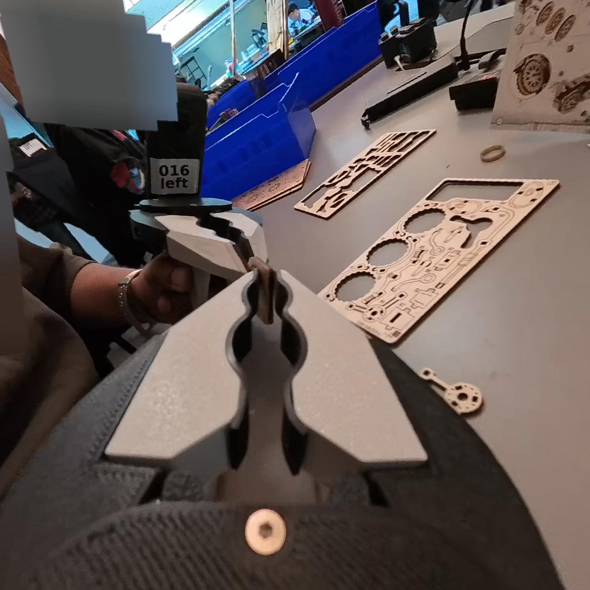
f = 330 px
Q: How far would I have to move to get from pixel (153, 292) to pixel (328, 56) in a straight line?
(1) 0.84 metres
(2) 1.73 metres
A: 1
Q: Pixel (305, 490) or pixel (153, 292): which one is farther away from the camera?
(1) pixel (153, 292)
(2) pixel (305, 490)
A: 1
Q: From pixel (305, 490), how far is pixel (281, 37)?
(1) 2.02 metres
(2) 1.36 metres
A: 2
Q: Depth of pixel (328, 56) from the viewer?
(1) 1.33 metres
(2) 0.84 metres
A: 2
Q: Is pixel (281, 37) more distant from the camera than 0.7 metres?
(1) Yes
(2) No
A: 1
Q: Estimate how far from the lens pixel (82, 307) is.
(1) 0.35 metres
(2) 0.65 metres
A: 1
